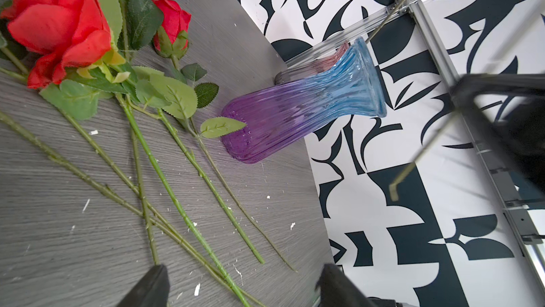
1. Do we move right or left to line up with the purple-blue vase?
right
2. Relative to the TCP, is the long green rose stem at (205, 246) off to the right?
nope
3. From the tips of the fingers, how far forward along the approach axis is the purple-blue vase?
about 25.0 cm
